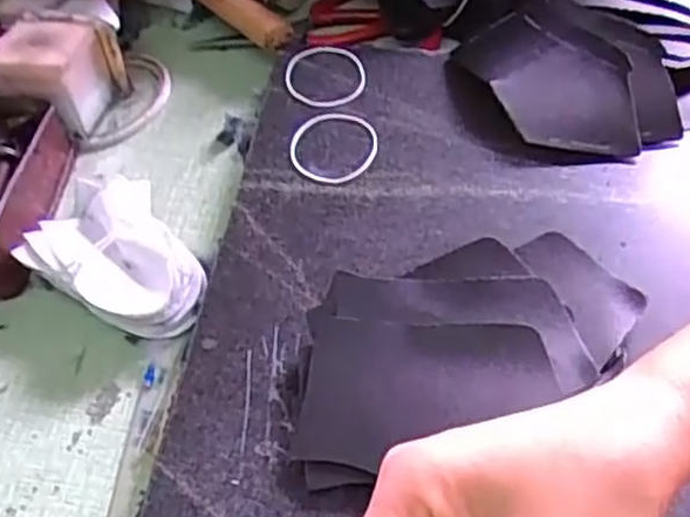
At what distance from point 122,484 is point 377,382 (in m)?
0.136

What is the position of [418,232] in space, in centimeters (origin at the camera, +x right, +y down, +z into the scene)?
(4.1, -1.4, 43.8)

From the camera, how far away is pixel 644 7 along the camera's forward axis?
51.6cm

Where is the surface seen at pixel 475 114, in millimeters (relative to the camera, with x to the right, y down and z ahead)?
(80, -88, 488)

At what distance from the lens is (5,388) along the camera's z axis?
0.433 metres

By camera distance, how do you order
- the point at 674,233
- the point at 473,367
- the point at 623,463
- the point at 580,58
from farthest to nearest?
the point at 580,58
the point at 674,233
the point at 473,367
the point at 623,463

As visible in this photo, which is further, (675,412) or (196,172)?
(196,172)

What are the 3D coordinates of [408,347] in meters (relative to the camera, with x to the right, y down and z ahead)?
(0.029, 0.041, 0.368)

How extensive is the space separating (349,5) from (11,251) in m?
0.317

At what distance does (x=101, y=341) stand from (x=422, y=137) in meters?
0.220

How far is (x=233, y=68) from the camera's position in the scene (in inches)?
23.02

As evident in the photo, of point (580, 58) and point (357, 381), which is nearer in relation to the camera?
point (357, 381)

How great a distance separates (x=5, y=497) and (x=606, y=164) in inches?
14.31

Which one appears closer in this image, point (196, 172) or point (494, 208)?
point (494, 208)

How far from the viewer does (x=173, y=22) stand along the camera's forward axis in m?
0.638

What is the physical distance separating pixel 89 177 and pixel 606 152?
1.076ft

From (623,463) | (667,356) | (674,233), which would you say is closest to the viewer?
(623,463)

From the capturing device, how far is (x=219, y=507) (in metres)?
0.350

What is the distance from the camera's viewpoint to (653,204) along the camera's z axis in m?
0.438

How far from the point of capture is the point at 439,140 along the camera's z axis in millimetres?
485

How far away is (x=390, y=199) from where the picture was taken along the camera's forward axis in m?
0.457

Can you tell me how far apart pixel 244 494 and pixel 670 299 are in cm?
22.9

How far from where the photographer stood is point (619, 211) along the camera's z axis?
1.434ft
